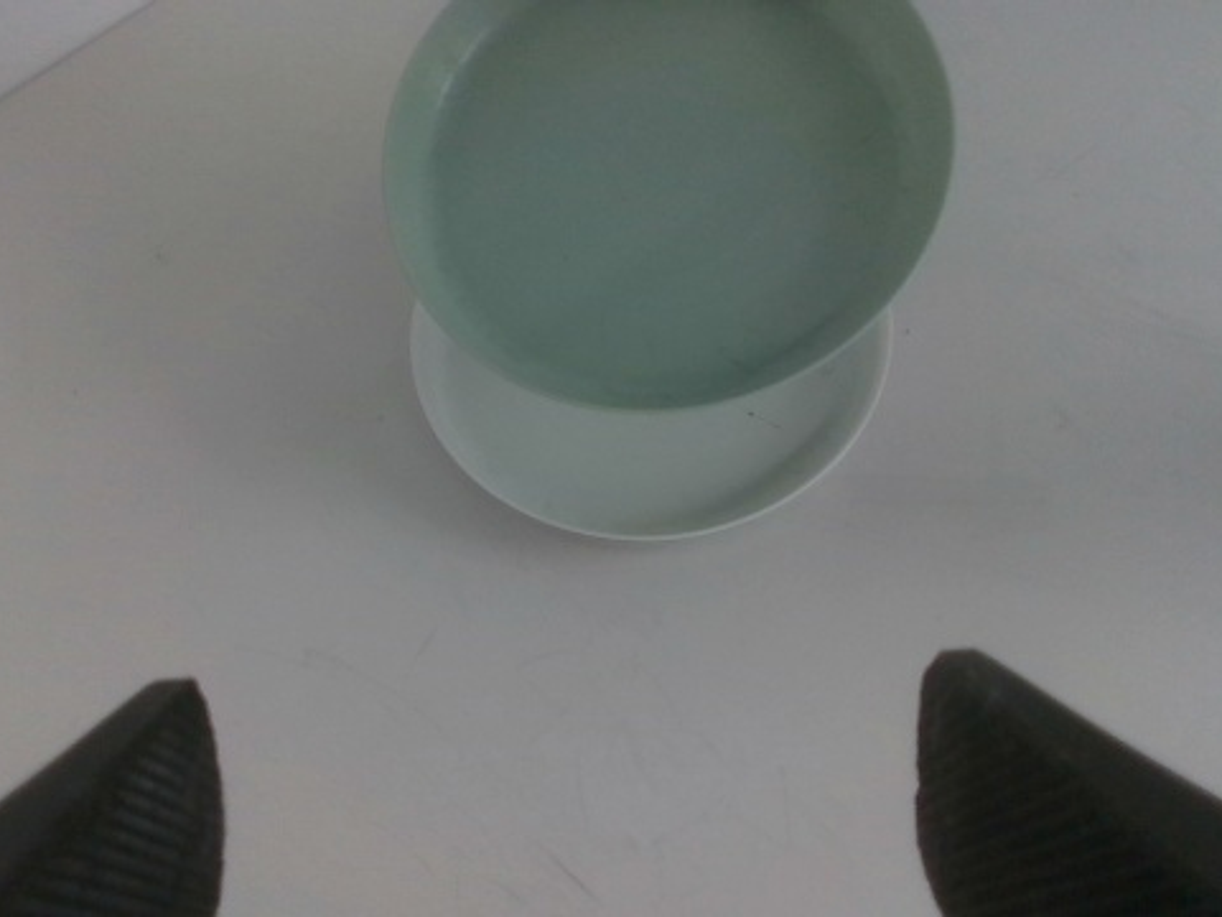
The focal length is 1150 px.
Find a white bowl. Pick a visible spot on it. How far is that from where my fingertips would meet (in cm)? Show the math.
Where the fingertips would meet: at (588, 741), depth ≈ 11.9 cm
White bowl: at (645, 472), depth ≈ 44.6 cm
Forward = object depth − fingertip depth = 44.6 − 11.9 = 32.7 cm
Right of the fingertips ≈ 3.2 cm
Down from the fingertips ≈ -2.5 cm
Distance = √(forward² + right² + down²) = √(32.7² + 3.2² + (-2.5)²) = 33.0 cm
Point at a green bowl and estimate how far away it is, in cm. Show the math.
Location: (668, 189)
Opposite edges: (388, 205), (940, 205)
Size in the image = 940 − 388 = 552 px
Actual size ≈ 18.9 cm
Depth = focal length × actual size ÷ size in the image = 1150 × 18.9 ÷ 552 = 39.4 cm
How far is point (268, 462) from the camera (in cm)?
47.2
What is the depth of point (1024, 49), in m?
0.54
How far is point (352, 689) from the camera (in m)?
0.42
